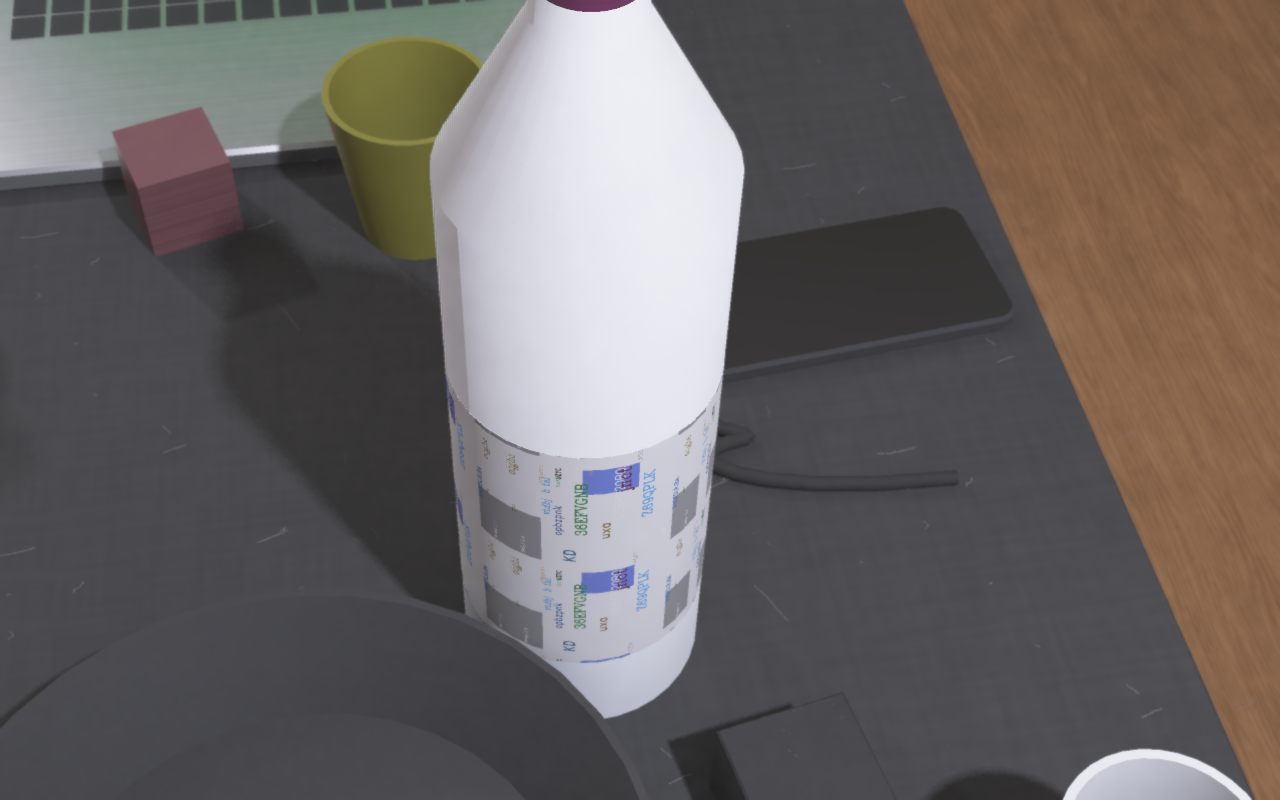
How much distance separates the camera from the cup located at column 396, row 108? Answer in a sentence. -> The depth is 30.5 inches.
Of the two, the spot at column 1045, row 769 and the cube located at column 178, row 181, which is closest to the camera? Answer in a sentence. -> Pretty sure it's the spot at column 1045, row 769.
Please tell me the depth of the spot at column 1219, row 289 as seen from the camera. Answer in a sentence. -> I'd estimate 64.6 inches.
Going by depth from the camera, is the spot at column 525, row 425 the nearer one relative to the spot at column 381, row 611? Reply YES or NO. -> YES
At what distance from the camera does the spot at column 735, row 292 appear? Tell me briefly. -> Looks like 29.8 inches.
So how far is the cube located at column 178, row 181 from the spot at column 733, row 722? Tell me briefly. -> approx 13.5 inches
